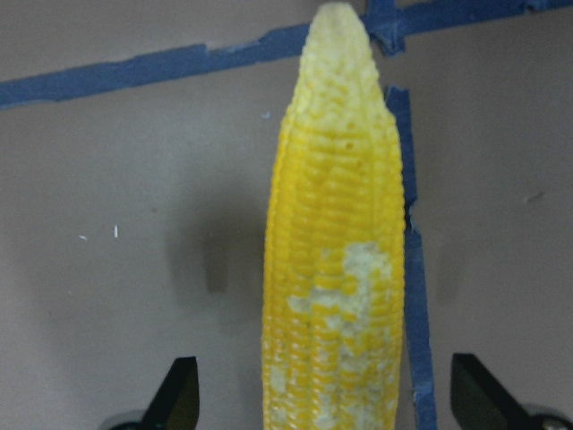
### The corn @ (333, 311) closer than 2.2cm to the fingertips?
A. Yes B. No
B

